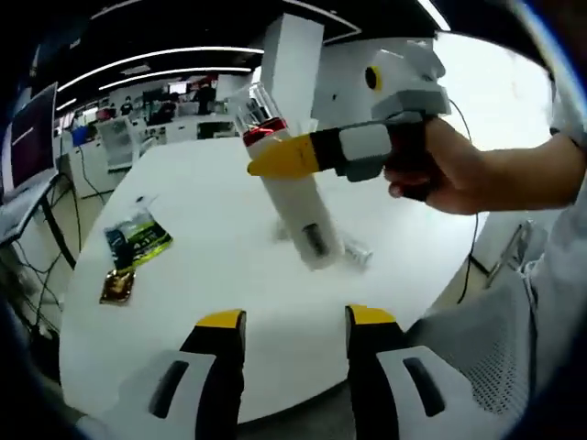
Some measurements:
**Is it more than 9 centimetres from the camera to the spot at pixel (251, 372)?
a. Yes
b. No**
a

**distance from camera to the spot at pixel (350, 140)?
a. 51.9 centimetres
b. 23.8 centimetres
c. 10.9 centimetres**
c

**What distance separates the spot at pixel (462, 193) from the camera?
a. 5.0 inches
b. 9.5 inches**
a

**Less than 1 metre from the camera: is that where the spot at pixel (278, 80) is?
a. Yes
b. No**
b

